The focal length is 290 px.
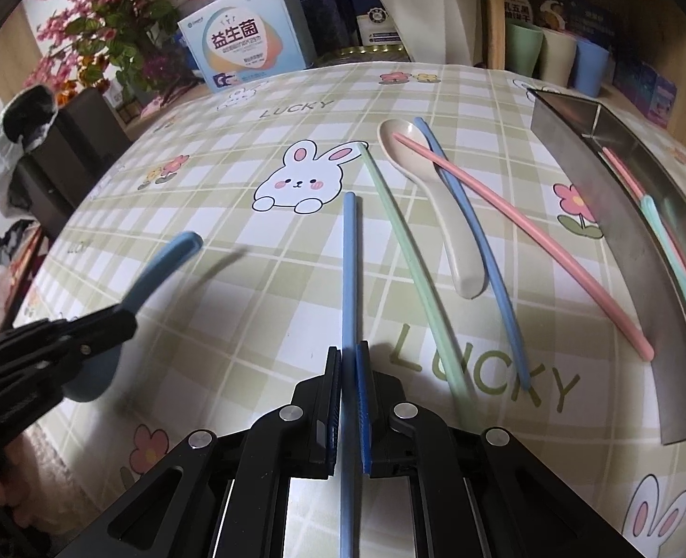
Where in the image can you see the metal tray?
(635, 238)

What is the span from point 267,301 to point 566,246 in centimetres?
17.7

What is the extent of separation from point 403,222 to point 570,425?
14.1 centimetres

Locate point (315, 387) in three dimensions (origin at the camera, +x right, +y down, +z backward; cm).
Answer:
(-0.9, 3.6, -9.2)

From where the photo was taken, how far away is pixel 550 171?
0.551 ft

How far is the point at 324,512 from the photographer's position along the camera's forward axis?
0.092m

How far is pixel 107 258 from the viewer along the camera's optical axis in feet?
0.747

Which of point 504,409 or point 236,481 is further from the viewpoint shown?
point 504,409

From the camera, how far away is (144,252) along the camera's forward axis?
0.212 m

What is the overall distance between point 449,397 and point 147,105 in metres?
1.215

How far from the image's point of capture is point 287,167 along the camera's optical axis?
0.223 metres

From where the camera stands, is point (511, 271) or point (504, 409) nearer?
point (504, 409)

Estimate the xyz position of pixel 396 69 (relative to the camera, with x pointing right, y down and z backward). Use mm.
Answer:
(74, -295, -326)

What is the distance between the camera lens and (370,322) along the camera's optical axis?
13.6 centimetres

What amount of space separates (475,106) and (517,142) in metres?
0.074

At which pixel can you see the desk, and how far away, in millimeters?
(239, 304), 158 millimeters

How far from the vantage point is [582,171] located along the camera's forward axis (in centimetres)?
13.8

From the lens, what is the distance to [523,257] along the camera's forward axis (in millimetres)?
136

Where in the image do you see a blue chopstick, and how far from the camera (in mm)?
[348,257], 157 mm
